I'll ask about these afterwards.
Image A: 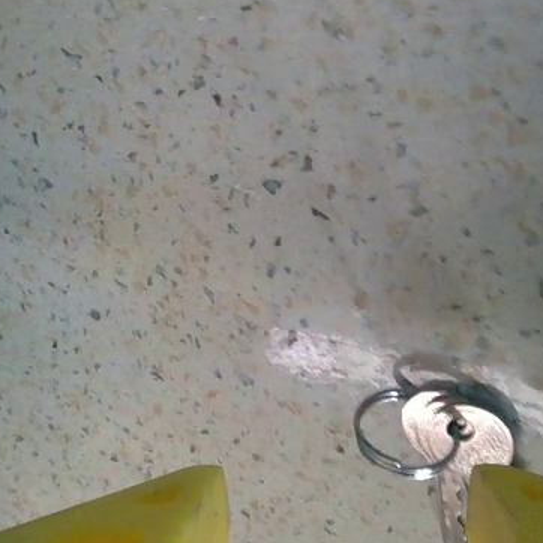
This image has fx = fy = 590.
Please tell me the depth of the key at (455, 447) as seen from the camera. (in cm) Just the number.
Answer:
12.0
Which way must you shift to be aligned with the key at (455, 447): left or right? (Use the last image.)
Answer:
right
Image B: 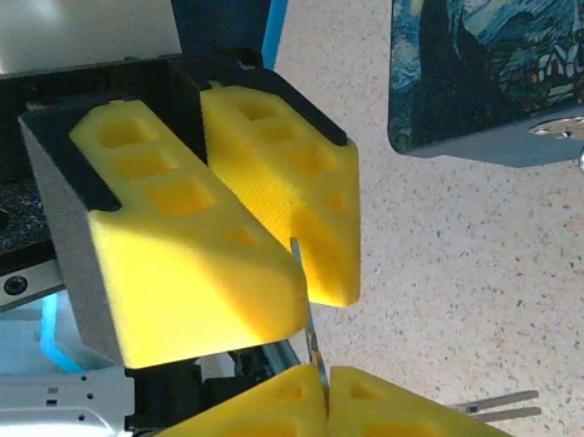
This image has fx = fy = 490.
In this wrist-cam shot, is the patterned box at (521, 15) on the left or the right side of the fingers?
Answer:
right
